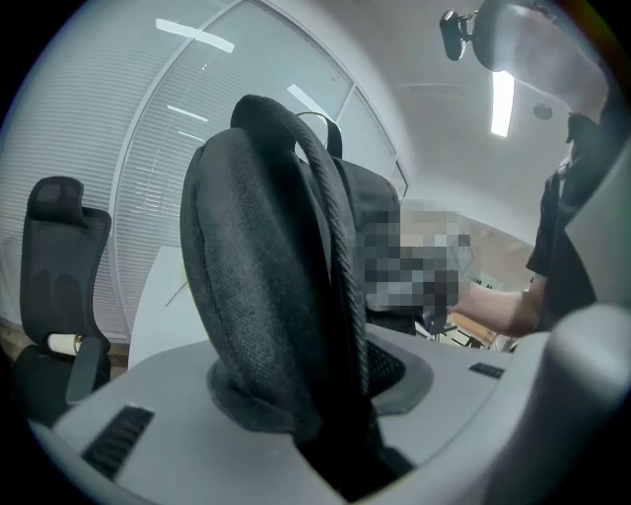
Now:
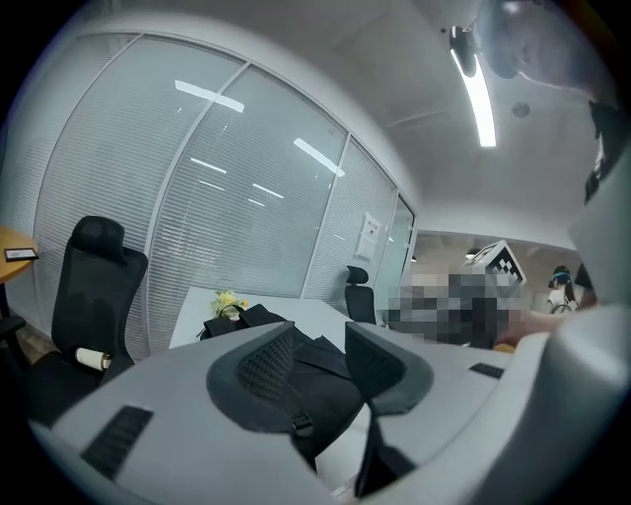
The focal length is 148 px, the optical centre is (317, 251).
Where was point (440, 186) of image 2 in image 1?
[438, 162]
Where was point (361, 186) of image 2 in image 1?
[359, 145]
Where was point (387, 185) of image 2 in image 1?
[387, 149]
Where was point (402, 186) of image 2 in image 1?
[401, 153]
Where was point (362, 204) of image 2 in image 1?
[358, 165]
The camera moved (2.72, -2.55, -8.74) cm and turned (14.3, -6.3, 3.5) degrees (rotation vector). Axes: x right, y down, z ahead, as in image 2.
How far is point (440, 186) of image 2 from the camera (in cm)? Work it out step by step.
Match in image 1: (438, 162)
Lens distortion: too large to triangulate
Depth by eye ≈ 229.7 cm
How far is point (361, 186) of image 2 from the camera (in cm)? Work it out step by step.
Match in image 1: (359, 145)
Lens distortion: too large to triangulate
Depth by eye ≈ 146.4 cm
